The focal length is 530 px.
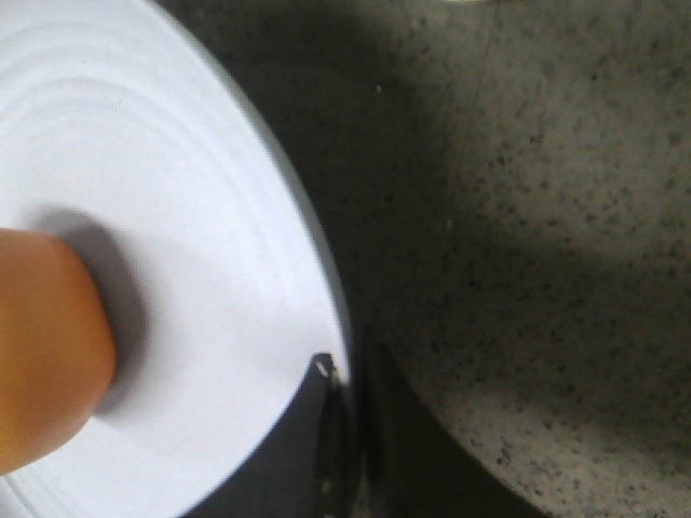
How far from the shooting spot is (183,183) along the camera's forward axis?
0.140 m

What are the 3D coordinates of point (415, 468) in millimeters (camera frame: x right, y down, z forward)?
(10, 30, 71)

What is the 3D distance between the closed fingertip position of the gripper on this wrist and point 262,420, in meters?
0.035

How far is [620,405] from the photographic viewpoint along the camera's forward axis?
152 mm

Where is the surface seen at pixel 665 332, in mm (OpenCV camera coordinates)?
(88, 23, 146)

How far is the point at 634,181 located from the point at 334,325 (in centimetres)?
9.8

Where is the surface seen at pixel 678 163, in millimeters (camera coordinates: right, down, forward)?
(88, -22, 141)

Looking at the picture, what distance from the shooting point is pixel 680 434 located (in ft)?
0.480

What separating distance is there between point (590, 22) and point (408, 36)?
5.0 cm

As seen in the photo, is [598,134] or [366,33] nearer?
[598,134]

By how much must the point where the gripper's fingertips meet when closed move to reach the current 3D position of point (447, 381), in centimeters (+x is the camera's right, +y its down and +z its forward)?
(3.1, 1.1, 5.5)

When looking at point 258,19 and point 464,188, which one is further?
point 258,19

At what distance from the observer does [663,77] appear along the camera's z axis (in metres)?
0.140

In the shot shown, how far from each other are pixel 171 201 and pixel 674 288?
0.451 ft

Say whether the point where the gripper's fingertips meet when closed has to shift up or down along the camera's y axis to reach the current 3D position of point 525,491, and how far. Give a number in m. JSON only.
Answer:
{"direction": "down", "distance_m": 0.044}

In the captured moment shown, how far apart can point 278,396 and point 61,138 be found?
101mm

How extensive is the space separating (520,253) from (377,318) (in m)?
0.051

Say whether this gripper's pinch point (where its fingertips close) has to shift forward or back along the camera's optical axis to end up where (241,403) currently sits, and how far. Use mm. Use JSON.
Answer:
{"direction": "forward", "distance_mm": 27}

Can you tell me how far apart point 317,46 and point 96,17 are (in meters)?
0.068

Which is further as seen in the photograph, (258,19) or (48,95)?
(258,19)

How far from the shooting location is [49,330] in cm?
14.9

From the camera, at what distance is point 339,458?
0.088 m

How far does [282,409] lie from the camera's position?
13.3 cm

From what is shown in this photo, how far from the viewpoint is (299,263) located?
0.402 feet

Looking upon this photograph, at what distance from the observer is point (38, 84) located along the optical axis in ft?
0.514
